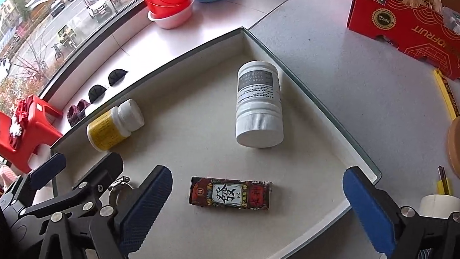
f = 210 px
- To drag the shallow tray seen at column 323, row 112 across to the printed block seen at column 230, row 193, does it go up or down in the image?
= down
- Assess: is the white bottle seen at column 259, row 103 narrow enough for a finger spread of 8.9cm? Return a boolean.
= true
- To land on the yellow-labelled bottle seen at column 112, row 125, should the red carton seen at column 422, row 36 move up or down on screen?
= down
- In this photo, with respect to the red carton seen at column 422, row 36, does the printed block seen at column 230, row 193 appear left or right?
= left
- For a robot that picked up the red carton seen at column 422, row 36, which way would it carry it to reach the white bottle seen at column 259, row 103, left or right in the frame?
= left
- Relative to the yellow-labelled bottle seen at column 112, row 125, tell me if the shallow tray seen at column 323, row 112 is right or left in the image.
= right
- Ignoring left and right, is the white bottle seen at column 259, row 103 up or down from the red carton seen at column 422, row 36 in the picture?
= down
